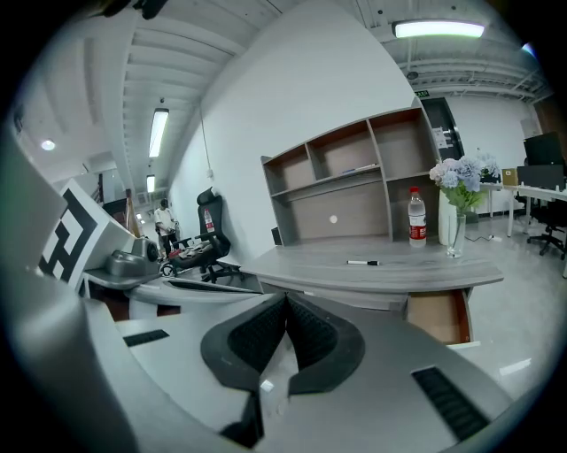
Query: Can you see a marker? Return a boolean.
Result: true
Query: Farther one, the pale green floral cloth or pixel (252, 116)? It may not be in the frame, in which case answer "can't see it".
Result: can't see it
